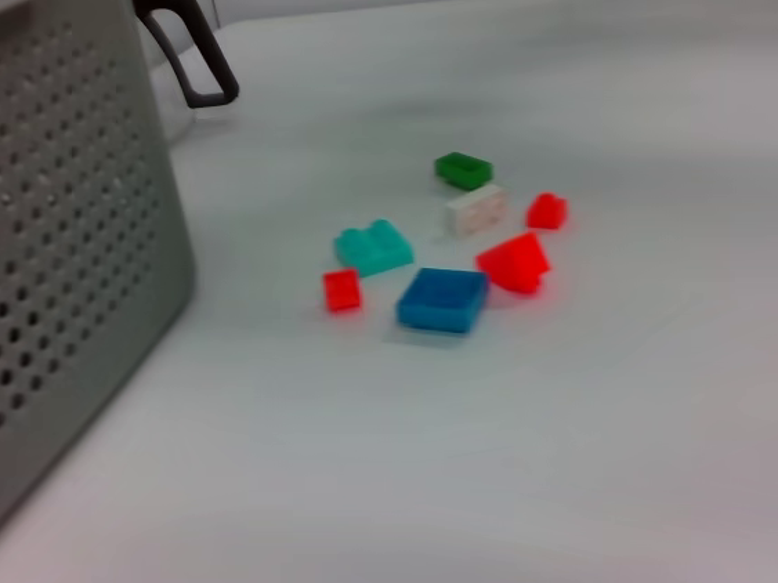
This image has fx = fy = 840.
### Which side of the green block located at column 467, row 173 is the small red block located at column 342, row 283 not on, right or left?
right

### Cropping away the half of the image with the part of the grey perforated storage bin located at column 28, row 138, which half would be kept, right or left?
right

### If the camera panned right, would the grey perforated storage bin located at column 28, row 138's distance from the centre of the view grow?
yes

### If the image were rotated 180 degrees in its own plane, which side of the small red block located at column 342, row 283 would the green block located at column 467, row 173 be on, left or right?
left

